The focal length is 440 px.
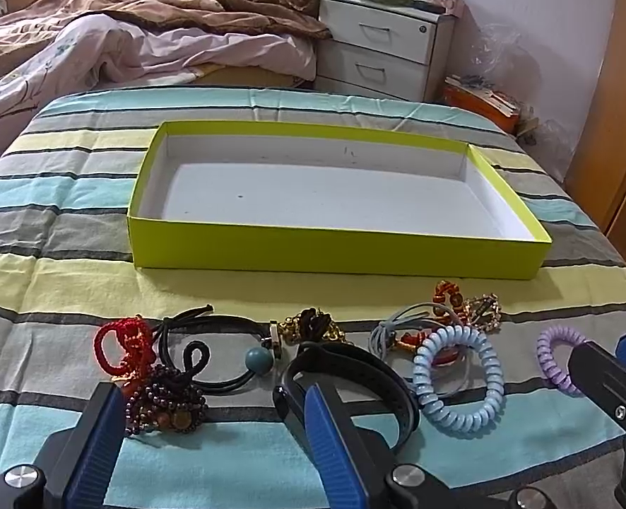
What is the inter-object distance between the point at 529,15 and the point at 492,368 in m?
1.70

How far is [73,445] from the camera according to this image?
0.247ft

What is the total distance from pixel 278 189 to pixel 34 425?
0.764ft

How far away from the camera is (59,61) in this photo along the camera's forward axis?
24.41 inches

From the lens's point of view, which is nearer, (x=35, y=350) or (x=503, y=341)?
(x=35, y=350)

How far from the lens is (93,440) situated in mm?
80

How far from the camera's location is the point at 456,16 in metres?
1.42

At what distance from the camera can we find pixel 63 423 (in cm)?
15.3

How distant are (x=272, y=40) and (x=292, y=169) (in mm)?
971

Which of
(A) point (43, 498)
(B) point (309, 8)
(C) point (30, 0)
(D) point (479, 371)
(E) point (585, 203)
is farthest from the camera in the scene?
(C) point (30, 0)

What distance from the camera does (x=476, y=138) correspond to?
492 millimetres

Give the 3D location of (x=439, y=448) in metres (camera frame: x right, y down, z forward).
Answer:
(0.061, 0.086, 0.180)

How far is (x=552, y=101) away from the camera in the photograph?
4.851 feet

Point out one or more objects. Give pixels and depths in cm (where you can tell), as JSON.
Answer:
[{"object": "red cord knot", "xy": [121, 343]}, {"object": "dark bead bracelet", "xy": [166, 406]}, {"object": "black band", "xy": [354, 396]}, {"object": "purple coil tie", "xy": [557, 356]}, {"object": "white nightstand", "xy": [386, 46], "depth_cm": 126.5}, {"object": "shallow lime-green box", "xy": [336, 257], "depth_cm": 25.1}]

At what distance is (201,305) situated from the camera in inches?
8.82

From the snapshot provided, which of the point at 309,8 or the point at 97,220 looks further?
the point at 309,8

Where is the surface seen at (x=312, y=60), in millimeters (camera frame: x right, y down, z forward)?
(22, -625, 1312)

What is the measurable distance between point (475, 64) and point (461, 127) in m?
1.23
